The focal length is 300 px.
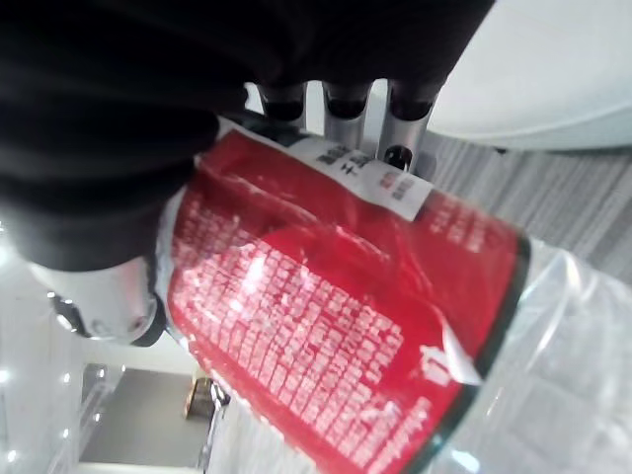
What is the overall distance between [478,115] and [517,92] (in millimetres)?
68

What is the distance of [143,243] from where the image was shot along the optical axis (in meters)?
0.06

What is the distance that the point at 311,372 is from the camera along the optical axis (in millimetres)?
64

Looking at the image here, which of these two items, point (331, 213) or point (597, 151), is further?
point (597, 151)

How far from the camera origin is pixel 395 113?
0.09 meters

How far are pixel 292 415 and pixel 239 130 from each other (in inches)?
2.75

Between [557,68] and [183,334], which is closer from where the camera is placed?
[183,334]

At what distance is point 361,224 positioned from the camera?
0.220 feet

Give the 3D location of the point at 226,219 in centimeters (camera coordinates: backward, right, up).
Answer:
(-6.9, -1.9, 0.6)

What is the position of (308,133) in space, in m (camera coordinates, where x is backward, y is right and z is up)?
(-0.083, 0.000, 0.032)

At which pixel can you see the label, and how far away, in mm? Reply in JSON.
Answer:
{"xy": [336, 325], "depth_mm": 62}

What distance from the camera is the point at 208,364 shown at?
2.96 inches

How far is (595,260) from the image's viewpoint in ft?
1.87

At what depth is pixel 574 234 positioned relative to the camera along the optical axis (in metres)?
0.62

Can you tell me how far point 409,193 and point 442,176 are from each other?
45.55 inches

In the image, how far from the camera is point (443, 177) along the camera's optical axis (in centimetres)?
109.4

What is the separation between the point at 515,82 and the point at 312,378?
0.49 m
